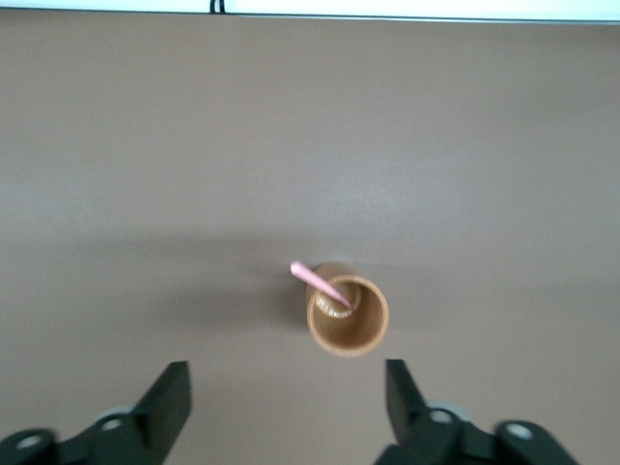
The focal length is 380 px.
Give me the range from the camera to the point at 135,369. Give it in centimetres. Format: JSON
=> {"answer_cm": 49.7}
distance from camera to the point at 560,186 (centimetres)? Format: JSON
=> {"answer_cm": 49.9}
Please tell me the depth of the point at 284,63 as seen from the camera. Give it in centimetres. Format: JSON
=> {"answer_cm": 48.2}
